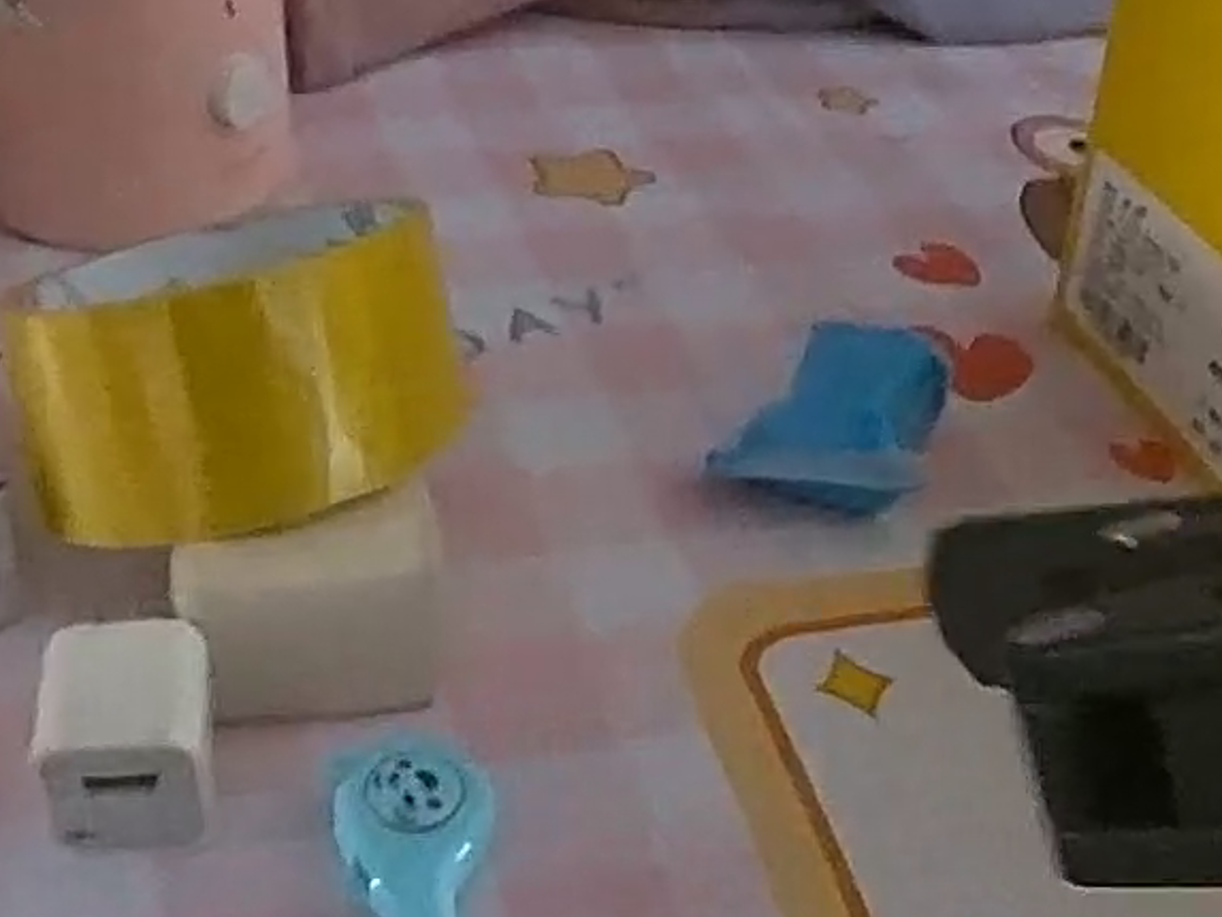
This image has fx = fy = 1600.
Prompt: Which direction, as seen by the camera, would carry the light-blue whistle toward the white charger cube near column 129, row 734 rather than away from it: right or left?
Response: left

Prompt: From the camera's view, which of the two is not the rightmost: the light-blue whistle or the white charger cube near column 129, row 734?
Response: the white charger cube

